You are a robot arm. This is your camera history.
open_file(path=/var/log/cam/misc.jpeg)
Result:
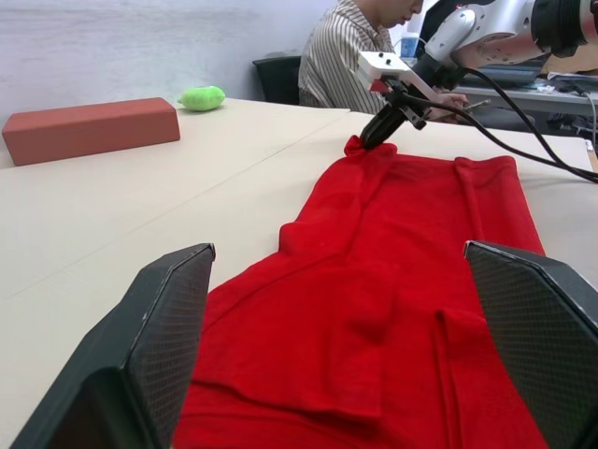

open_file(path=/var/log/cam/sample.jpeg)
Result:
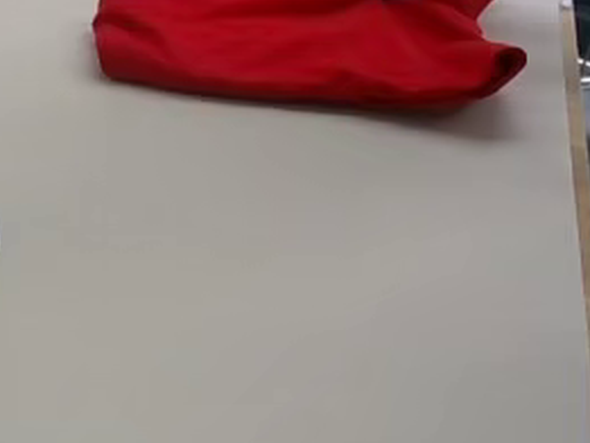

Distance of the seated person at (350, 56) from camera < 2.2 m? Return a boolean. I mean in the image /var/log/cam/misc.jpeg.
True
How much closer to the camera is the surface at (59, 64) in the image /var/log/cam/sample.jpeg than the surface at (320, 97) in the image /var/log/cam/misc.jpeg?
0.596 m
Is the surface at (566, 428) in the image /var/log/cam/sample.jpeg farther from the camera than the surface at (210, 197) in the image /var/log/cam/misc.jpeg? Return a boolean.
False
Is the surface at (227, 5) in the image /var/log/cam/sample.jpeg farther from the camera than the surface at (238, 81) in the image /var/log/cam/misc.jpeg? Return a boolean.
False
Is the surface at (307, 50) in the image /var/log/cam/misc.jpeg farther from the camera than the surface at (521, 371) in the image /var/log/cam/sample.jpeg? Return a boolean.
True
